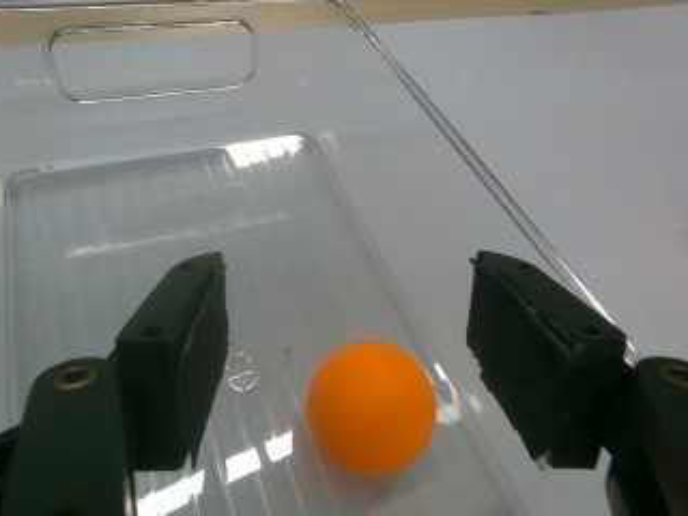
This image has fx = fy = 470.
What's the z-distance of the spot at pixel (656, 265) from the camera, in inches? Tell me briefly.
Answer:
Roughly 10.1 in.
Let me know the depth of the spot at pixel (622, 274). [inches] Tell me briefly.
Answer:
I'd say 9.8 in.
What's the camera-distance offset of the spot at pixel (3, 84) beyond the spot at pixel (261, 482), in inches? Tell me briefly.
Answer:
Roughly 3.3 in farther from the camera.
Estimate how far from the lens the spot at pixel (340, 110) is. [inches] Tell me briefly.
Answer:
It's 11.2 in away.
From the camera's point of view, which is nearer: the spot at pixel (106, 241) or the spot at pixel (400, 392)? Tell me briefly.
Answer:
The spot at pixel (400, 392) is in front.
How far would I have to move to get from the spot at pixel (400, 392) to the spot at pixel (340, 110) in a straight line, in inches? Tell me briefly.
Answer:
That's roughly 7.6 in.
